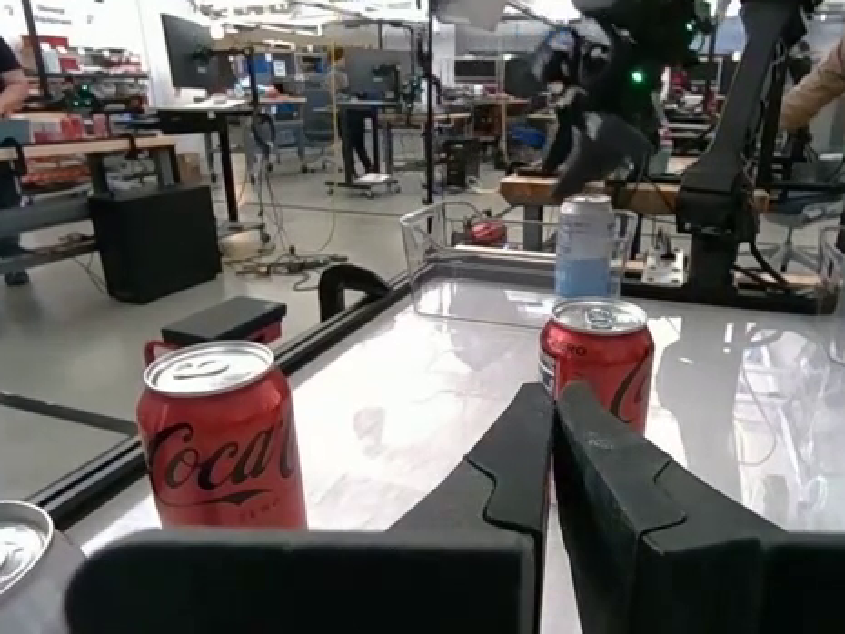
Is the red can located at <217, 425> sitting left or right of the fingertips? Left
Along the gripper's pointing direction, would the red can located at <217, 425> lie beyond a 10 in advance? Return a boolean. False
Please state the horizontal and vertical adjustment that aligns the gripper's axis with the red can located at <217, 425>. Left 5.2 in, down 3.0 in
